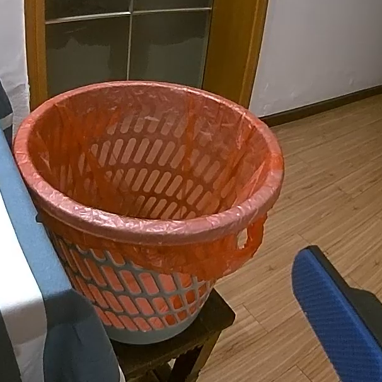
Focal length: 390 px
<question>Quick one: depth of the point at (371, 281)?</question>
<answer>It's roughly 1272 mm from the lens.</answer>
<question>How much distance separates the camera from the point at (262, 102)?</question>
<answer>It's about 1905 mm away.</answer>
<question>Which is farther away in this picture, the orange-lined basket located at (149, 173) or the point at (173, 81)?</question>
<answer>The point at (173, 81).</answer>
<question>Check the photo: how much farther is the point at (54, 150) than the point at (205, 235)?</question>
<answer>The point at (54, 150) sits 124 mm further back.</answer>
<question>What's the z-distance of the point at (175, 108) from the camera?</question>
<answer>Around 510 mm.</answer>
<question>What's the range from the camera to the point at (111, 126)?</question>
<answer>The point at (111, 126) sits about 505 mm away.</answer>
